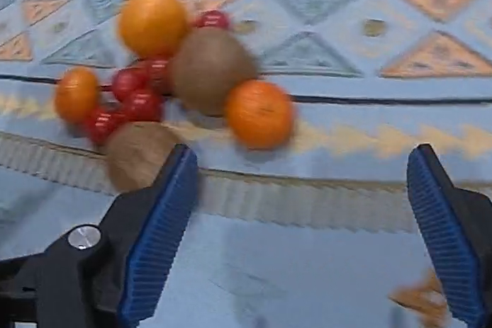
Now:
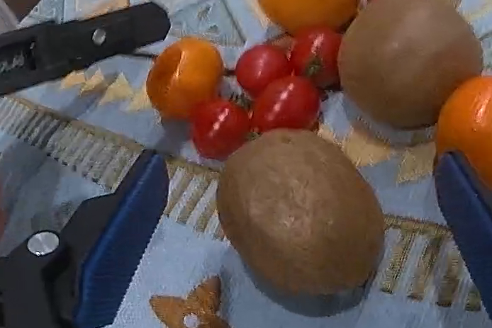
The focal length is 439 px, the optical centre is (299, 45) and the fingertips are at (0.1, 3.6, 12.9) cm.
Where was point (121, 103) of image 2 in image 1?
[34, 116]
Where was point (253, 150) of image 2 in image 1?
[122, 134]
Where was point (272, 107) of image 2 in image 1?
[134, 109]
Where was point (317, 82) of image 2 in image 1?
[159, 91]
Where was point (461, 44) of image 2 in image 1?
[240, 63]
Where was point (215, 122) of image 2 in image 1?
[98, 122]
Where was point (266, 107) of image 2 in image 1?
[130, 110]
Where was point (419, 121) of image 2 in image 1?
[220, 111]
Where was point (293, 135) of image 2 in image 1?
[146, 126]
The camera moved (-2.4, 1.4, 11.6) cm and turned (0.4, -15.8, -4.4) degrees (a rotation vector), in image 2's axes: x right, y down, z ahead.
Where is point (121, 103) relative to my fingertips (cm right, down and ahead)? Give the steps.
In image 1: (34, 116)
Lens distortion: too large to triangulate
Depth ≈ 24.9 cm
Right of the camera ≈ -10.8 cm
Down from the camera ≈ 3.5 cm
Offset = (right, down, depth) - fingertips = (-10.8, 3.5, 24.9) - (0.1, 3.6, 12.9) = (-10.9, -0.1, 12.0) cm
Between the fingers? no
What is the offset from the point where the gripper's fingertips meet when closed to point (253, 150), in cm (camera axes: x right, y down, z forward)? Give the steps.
In image 1: (122, 134)
Lens distortion: too large to triangulate
Depth ≈ 14.3 cm
Right of the camera = (x - centre x) · depth / focal length = (253 - 299) · 14.3 / 439 = -1.5 cm
Down from the camera = (y - centre y) · depth / focal length = (150 - 45) · 14.3 / 439 = 3.4 cm
Offset = (right, down, depth) - fingertips = (-1.5, 3.4, 14.3) - (0.1, 3.6, 12.9) = (-1.6, -0.2, 1.4) cm
Between the fingers? maybe
